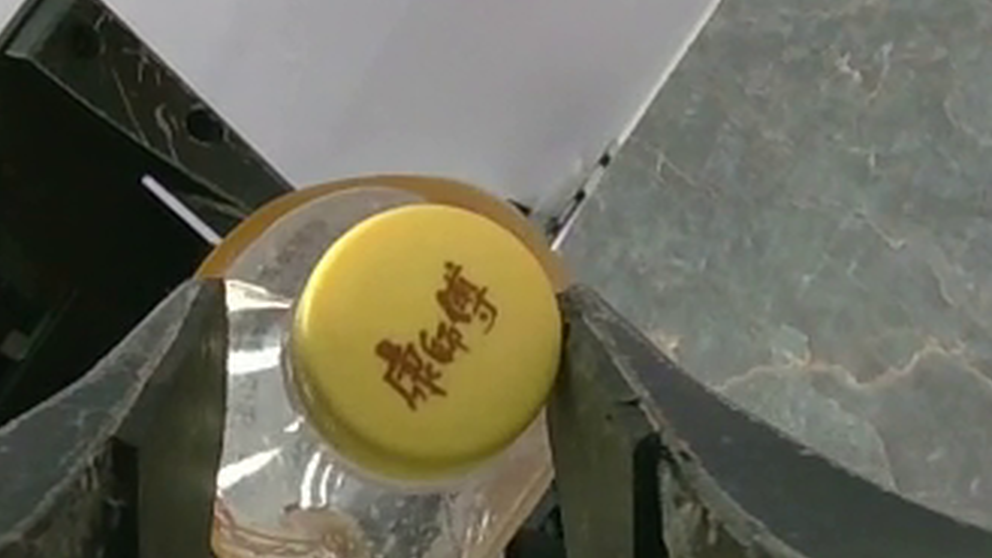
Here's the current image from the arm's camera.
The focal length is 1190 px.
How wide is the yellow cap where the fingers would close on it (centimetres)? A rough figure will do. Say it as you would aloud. Three centimetres.
